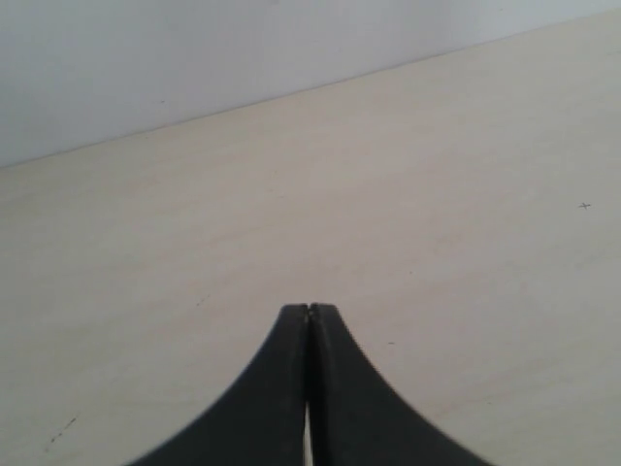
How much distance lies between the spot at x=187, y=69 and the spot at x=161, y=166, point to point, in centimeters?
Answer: around 14.6 centimeters
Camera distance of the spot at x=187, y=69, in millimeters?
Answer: around 632 millimeters
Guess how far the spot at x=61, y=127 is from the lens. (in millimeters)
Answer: around 634 millimeters
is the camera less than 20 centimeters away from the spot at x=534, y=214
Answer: no
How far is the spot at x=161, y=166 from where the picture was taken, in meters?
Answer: around 0.575 meters
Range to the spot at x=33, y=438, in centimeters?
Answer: around 30.8 centimeters
